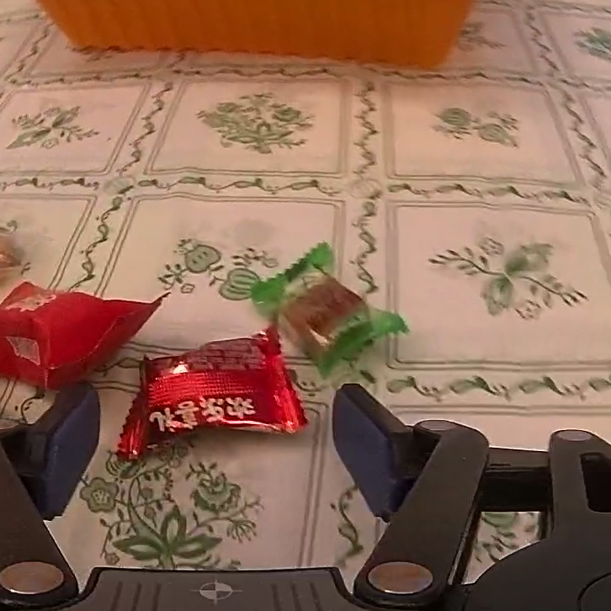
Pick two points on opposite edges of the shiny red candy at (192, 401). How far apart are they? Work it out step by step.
Actual span ~ 4.7 cm
Opposite edges: (127, 417), (289, 378)
Apparent span = sqrt((289 - 127)**2 + (417 - 378)**2) = 167 px
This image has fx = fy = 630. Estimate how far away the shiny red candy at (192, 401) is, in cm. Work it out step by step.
Depth = focal length * actual span / apparent span = 630 * 4.7 / 167 = 17.7 cm
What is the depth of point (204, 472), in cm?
16.9
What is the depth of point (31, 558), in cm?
6.0
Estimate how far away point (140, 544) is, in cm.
15.6
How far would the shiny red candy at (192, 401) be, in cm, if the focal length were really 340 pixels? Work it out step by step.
Depth = focal length * actual span / apparent span = 340 * 4.7 / 167 = 9.6 cm
